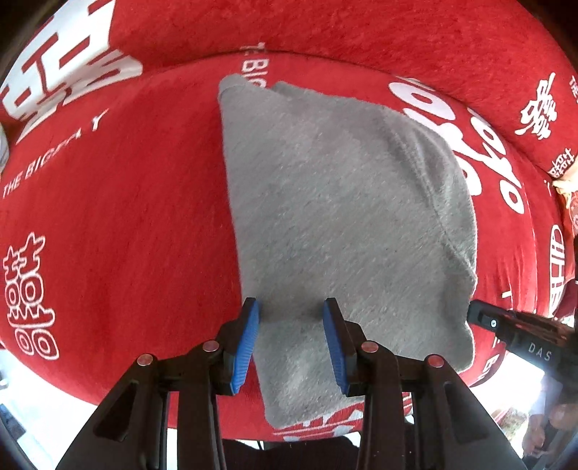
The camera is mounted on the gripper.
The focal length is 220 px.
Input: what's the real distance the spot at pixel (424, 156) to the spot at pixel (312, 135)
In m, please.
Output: 0.105 m.
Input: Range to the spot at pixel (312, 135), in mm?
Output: 144 mm.
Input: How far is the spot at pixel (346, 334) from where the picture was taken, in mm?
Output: 86 mm.
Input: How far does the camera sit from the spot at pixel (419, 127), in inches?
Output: 6.9 in.
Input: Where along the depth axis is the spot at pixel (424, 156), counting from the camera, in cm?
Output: 16.1 cm.
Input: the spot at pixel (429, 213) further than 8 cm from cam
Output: Yes.
